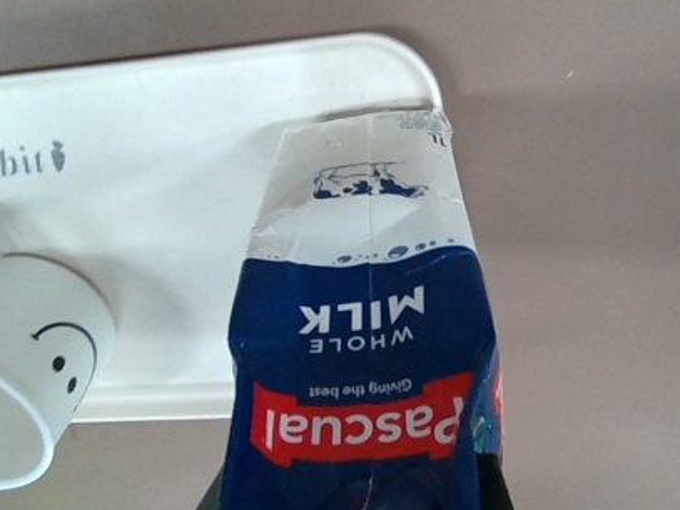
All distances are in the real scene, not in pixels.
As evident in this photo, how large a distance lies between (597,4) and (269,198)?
169mm

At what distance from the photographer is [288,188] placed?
0.195 metres

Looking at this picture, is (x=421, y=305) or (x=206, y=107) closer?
(x=421, y=305)

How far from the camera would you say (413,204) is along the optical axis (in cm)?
17.4

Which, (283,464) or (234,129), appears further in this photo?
(234,129)

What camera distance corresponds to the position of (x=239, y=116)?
0.306 meters

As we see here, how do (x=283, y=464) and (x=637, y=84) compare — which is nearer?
(x=283, y=464)

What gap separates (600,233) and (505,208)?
0.167ft

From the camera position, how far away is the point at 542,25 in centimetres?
26.8

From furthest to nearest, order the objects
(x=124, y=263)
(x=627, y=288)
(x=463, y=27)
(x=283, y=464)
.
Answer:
(x=124, y=263), (x=627, y=288), (x=463, y=27), (x=283, y=464)

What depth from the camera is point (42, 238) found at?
0.365 m

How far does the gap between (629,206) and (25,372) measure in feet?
0.978

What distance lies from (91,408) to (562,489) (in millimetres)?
314

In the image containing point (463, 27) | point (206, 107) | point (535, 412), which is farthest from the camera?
point (535, 412)

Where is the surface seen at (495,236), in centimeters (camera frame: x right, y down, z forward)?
(8.0, -0.9, 32.7)

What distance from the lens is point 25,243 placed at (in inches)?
14.50

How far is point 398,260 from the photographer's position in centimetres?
15.6

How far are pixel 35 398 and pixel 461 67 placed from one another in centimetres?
24.8

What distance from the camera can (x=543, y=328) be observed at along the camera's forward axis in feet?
1.164

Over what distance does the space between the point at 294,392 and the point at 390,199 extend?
0.211 ft

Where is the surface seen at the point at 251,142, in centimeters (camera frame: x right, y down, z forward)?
(-4.1, -5.3, 31.3)

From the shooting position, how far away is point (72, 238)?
362 millimetres

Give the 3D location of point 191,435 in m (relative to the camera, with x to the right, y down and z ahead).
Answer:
(-0.098, 0.120, 0.442)
